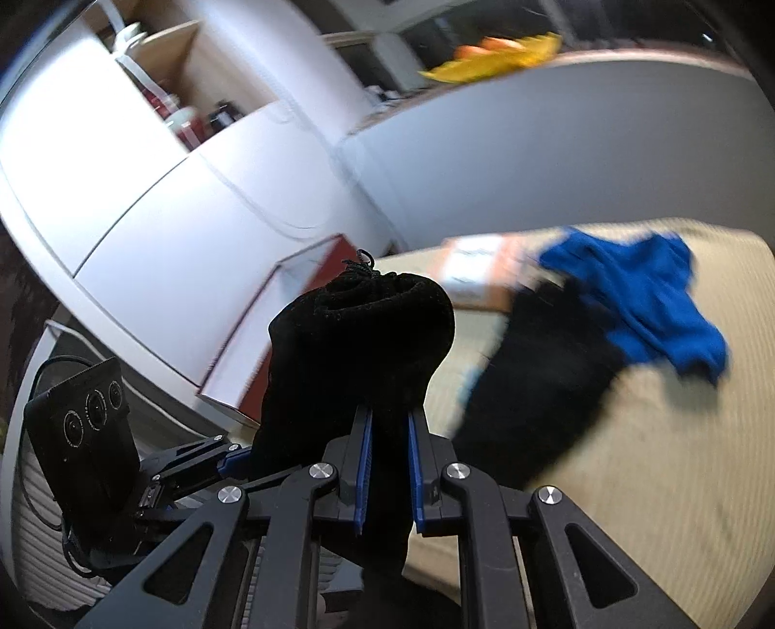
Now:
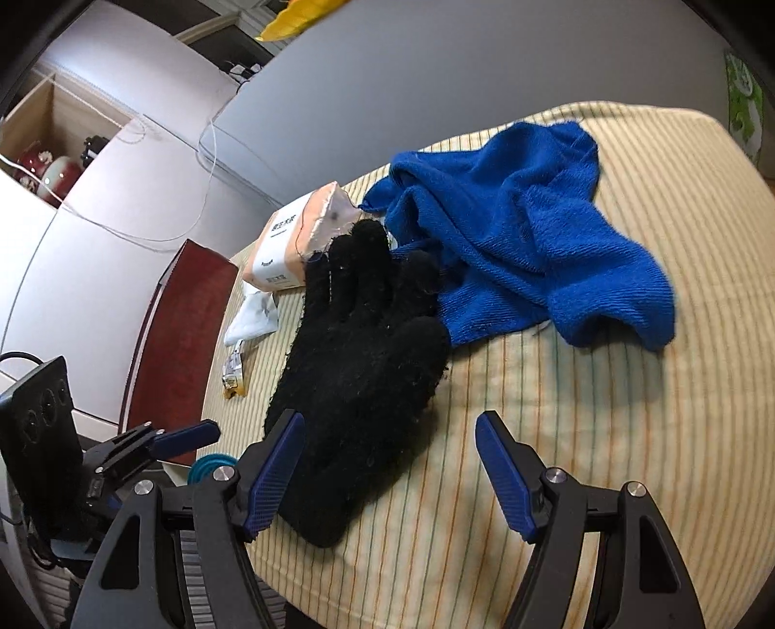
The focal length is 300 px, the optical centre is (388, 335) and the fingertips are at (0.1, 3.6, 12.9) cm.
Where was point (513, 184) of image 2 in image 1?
[647, 274]
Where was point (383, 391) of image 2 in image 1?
[580, 388]
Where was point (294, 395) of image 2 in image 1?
[501, 387]
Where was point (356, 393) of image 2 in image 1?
[563, 387]
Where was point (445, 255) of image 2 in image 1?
[612, 311]
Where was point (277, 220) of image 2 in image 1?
[460, 247]
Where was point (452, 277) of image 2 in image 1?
[613, 325]
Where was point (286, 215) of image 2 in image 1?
[470, 246]
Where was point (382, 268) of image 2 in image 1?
[575, 310]
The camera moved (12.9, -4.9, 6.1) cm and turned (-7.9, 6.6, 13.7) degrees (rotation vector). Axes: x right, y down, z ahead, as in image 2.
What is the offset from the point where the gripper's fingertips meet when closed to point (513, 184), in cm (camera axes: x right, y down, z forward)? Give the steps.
Same point in image 1: (647, 274)
Lens distortion: too large to triangulate
Estimated depth ≈ 16.0 cm
Right of the camera ≈ 7.9 cm
Down from the camera ≈ -9.6 cm
Offset = (right, down, depth) - fingertips = (7.9, -9.6, 16.0) - (0.1, 3.6, 12.9) = (7.8, -13.2, 3.1) cm
Would closing now pinch that exact spot? no
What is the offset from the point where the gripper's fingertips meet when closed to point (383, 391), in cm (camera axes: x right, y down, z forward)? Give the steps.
Same point in image 1: (580, 388)
Lens distortion: too large to triangulate
Estimated depth ≈ 13.5 cm
Right of the camera = (x - centre x) * depth / focal length = (383 - 388) * 13.5 / 300 = -0.2 cm
Down from the camera = (y - centre y) * depth / focal length = (391 - 335) * 13.5 / 300 = 2.5 cm
Offset = (right, down, depth) - fingertips = (-0.2, 2.5, 13.5) - (0.1, 3.6, 12.9) = (-0.3, -1.1, 0.6) cm
Would closing now pinch that exact spot? maybe
